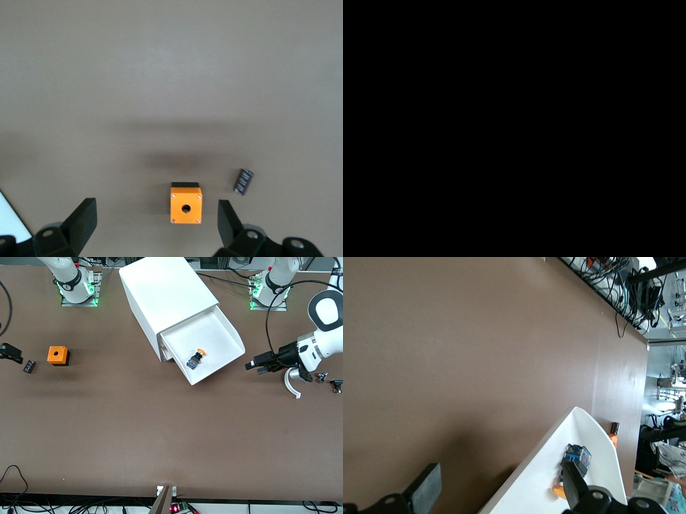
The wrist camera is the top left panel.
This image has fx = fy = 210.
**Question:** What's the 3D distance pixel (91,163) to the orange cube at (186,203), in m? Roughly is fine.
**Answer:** 0.26 meters

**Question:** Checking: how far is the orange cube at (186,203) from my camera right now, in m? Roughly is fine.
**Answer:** 0.48 meters

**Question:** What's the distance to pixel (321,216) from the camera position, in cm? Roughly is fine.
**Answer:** 55 centimeters

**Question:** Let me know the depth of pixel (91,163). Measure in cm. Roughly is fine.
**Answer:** 53 centimeters

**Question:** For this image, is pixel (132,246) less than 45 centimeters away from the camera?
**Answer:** nope

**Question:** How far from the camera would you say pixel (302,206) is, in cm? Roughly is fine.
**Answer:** 54 centimeters

